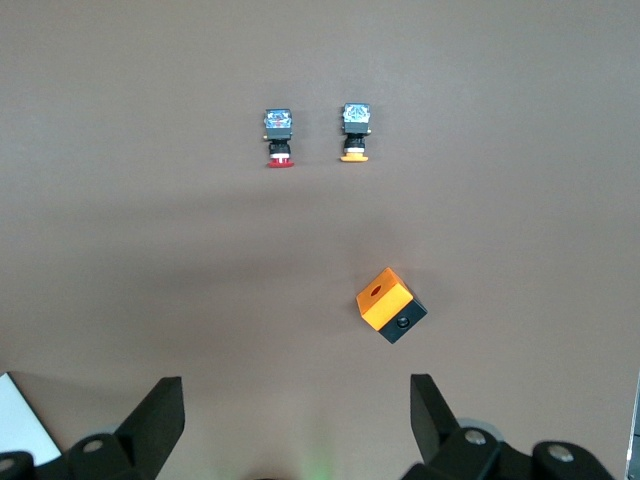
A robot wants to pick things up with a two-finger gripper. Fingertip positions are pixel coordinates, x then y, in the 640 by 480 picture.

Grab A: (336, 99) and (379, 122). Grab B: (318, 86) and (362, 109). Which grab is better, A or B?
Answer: A

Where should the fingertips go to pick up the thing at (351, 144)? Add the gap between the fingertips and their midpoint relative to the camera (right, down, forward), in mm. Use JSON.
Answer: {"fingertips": [[334, 132], [375, 134]], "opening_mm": 57, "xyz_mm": [46, -153, 548]}

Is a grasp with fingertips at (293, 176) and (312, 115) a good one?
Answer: No

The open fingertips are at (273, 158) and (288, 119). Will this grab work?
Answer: No

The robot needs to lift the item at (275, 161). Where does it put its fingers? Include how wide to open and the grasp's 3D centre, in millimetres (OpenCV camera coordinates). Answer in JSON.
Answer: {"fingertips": [[258, 139], [299, 139]], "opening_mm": 58, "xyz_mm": [-62, -145, 548]}

